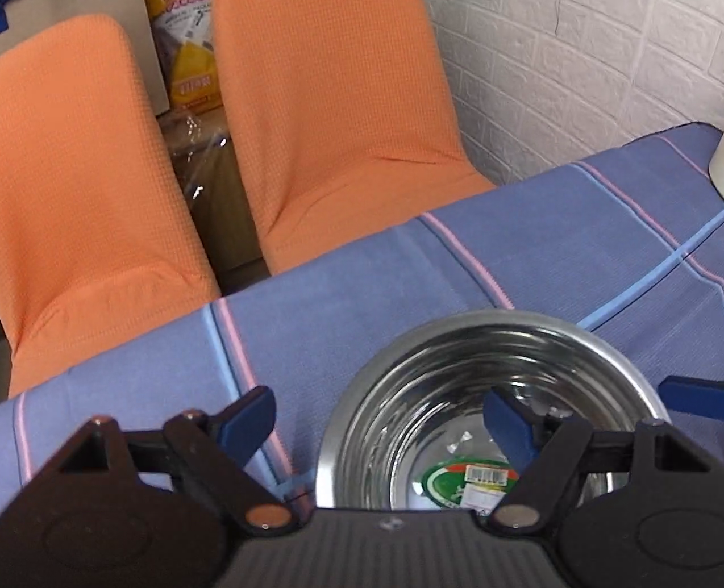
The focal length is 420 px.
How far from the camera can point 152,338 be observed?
0.744ft

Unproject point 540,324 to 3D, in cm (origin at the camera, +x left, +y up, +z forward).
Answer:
(-7.5, -1.3, 16.7)

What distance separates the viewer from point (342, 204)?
65.4 cm

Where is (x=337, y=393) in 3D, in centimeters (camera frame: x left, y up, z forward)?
(1.2, -4.8, 20.2)

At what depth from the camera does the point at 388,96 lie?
63.0 centimetres

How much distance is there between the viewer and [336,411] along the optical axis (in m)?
0.154

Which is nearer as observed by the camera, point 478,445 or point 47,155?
point 478,445

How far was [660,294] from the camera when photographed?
0.738 ft

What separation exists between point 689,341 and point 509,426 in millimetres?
182

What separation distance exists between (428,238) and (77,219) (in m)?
0.519

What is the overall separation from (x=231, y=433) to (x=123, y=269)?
0.584 metres

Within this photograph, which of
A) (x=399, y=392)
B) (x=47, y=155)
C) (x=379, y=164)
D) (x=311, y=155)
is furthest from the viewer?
(x=379, y=164)

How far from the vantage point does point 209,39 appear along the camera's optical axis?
72.8 cm

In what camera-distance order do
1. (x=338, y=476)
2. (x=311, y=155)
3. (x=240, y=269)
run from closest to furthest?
1. (x=338, y=476)
2. (x=311, y=155)
3. (x=240, y=269)

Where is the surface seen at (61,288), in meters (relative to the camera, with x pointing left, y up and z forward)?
(0.489, 0.008, 0.558)

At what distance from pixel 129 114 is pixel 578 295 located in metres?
0.537

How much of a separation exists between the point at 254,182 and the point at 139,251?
7.93 inches

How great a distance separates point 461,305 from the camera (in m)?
0.229

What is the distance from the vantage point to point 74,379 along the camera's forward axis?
0.686 feet

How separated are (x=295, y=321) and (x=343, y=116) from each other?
490mm

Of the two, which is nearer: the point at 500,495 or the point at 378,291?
the point at 500,495

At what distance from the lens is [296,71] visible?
555 mm
